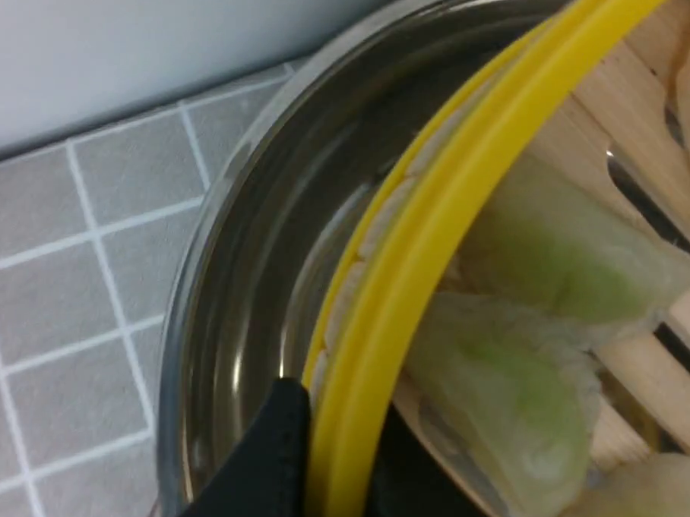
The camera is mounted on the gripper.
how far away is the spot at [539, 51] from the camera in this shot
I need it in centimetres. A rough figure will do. 9 centimetres
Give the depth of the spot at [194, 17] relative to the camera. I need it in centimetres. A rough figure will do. 23 centimetres
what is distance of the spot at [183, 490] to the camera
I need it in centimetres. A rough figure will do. 18 centimetres
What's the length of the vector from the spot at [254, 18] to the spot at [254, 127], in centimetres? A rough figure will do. 7 centimetres
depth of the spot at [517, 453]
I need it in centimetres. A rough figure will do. 12 centimetres
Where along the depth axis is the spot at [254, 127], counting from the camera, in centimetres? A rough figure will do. 21 centimetres
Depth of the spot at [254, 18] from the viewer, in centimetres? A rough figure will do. 25 centimetres
